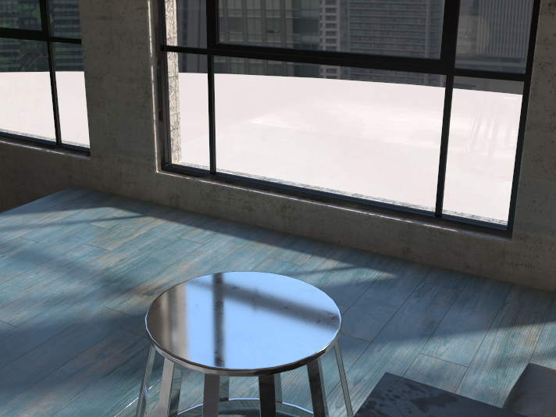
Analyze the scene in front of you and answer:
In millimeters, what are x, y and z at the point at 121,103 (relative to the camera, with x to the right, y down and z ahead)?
(-817, -548, 3559)

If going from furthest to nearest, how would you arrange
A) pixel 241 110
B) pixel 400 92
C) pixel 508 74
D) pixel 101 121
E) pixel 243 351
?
pixel 101 121 → pixel 241 110 → pixel 400 92 → pixel 508 74 → pixel 243 351

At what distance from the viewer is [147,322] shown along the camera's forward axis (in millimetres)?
1557

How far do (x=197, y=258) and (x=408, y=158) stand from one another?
1.00 metres

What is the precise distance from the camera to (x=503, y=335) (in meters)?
2.46

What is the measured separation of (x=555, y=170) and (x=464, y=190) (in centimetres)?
38

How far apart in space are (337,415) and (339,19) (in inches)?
65.1

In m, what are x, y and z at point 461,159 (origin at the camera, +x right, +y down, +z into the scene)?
(0.75, -0.20, 2.85)

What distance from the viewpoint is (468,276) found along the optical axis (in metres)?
2.88

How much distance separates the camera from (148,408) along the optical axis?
2041mm

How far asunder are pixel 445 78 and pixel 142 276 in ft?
4.80

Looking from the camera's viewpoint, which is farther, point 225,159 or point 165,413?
point 225,159

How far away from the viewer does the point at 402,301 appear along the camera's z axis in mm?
2678

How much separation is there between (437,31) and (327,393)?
58.0 inches

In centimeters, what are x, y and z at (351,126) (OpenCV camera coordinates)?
(32, -36, 304)

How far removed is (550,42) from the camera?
248cm

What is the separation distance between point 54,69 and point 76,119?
31 centimetres

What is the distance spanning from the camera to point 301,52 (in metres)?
3.04

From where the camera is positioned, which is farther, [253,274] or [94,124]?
[94,124]

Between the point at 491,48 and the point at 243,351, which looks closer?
the point at 243,351

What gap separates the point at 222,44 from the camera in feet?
10.6

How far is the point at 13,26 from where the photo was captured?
12.7ft

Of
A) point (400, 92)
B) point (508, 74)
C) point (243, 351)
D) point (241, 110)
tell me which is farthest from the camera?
point (241, 110)
